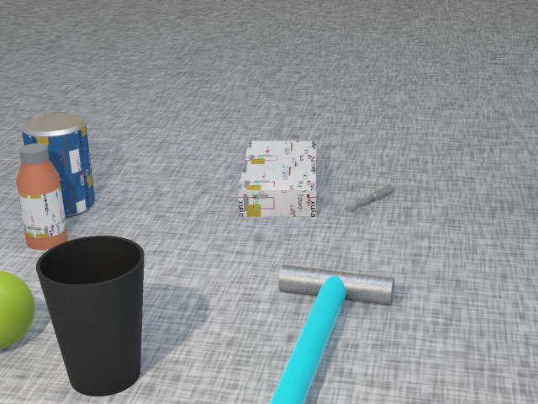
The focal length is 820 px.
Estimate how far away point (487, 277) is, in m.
0.84
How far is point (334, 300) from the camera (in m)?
0.76
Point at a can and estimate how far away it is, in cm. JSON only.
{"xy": [65, 156], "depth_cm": 95.6}
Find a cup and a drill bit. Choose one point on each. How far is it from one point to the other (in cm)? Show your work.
Cup: at (96, 310), depth ≈ 63.1 cm
Drill bit: at (371, 198), depth ≈ 100.3 cm
Difference across the image ≈ 27.1 cm
Depth difference = 100.3 - 63.1 = 37.2 cm
Straight-line distance = √(difference across the image² + depth difference²) = √(27.1² + 37.2²) = 46.0 cm
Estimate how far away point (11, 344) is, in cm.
73.2
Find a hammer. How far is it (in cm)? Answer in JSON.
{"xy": [322, 319], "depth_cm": 72.7}
